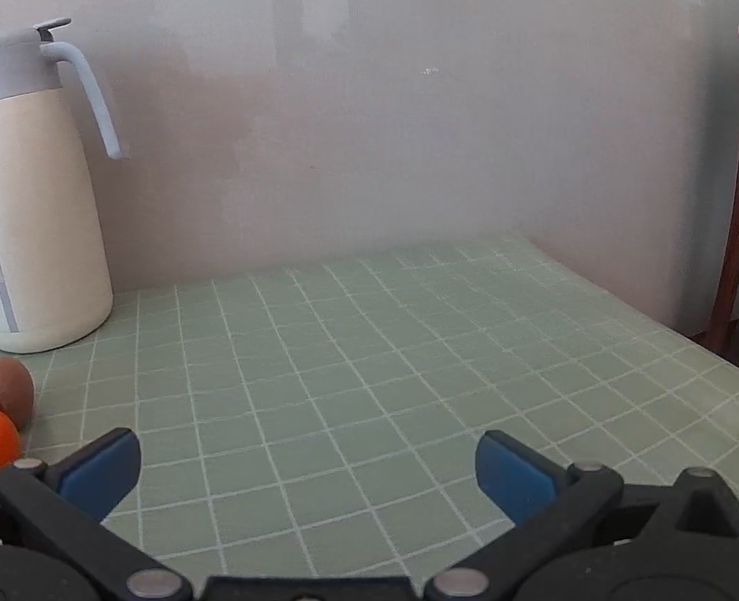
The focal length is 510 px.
**Question:** which of the spot at (645, 27) and the spot at (393, 262) does the camera see from farther away
**Answer:** It's the spot at (645, 27).

**Question:** What's the z-distance of the spot at (202, 389) from the camera?
**Answer:** I'd say 323mm.

**Question:** Checking: how far is the spot at (393, 262) from the spot at (202, 389)?
**Answer:** Approximately 260mm.

**Question:** Need to know how much deeper the spot at (61, 185) is than the spot at (535, 424).
**Answer:** Approximately 54mm.

**Question:** Between the spot at (357, 440) and the spot at (645, 27), how far is it?
**Answer:** About 717mm, straight-line.

